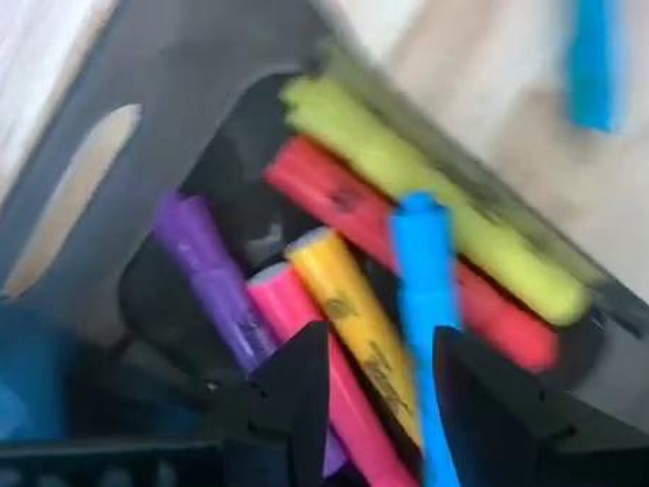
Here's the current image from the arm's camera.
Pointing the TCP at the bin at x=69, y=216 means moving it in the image up.
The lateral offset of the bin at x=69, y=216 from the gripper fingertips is 11.0cm to the left.
